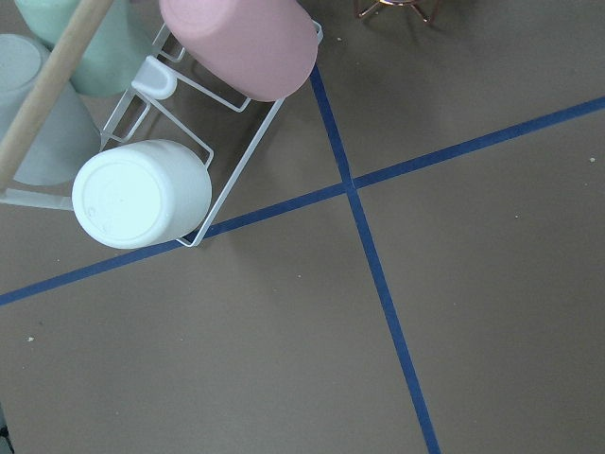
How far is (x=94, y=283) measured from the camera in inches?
16.83

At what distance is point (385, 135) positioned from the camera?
15.30 inches

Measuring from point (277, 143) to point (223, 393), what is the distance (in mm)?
239

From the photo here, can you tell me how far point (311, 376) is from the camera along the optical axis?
39.9 cm

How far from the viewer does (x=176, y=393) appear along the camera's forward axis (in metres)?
0.417

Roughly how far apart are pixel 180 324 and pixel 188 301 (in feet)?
0.079

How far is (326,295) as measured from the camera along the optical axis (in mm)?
397

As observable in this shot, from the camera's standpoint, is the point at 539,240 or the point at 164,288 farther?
the point at 164,288

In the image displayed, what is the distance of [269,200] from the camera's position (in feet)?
1.323

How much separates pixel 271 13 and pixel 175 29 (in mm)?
59

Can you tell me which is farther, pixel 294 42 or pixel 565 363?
pixel 565 363

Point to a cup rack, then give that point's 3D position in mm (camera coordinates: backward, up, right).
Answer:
(228,184), at (-402, 40, -68)

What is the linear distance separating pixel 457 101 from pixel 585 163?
4.64 inches

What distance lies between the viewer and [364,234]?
0.392m

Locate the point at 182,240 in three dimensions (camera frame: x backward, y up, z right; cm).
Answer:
(-41.0, -1.1, -11.2)

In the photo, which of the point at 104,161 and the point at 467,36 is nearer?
the point at 104,161

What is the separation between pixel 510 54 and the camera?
374mm

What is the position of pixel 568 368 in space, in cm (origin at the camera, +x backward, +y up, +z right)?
(-37.0, -11.8, 22.5)
